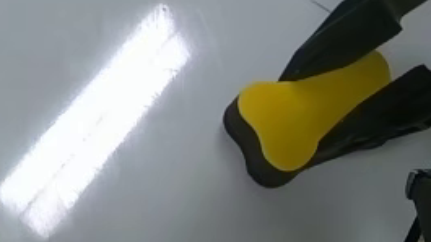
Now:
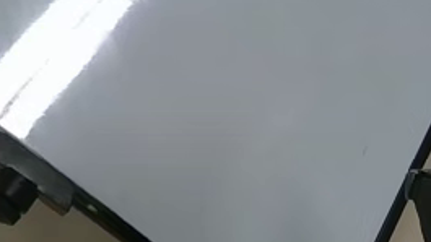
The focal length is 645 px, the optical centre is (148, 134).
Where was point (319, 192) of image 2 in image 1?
out of view
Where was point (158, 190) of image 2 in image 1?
out of view
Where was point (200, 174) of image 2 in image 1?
out of view
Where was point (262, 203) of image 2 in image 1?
out of view
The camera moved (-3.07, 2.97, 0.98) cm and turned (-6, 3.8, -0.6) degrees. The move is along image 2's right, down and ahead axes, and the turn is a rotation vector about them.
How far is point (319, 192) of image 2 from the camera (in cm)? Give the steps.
Same point in image 1: out of view, so can't triangulate
Depth ≈ 21.3 cm
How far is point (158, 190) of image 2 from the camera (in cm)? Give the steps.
Same point in image 1: out of view, so can't triangulate
Depth ≈ 19.5 cm
